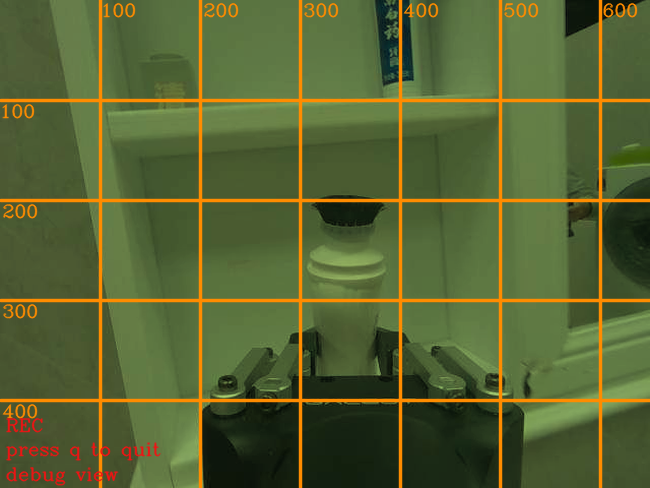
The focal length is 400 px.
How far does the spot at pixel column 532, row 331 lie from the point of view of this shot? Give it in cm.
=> Approximately 30.5 cm.
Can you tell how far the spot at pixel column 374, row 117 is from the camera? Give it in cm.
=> About 26.6 cm from the camera.
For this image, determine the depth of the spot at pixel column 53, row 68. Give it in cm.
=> 30.2 cm from the camera.
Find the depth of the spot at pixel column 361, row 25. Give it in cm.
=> That's 34.0 cm.
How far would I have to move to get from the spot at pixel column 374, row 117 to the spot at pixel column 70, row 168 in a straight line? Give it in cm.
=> That's roughly 24.2 cm.
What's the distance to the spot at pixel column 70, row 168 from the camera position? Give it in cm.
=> It's roughly 31.3 cm from the lens.
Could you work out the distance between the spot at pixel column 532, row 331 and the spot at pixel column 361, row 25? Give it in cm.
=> Best guess: 28.9 cm.
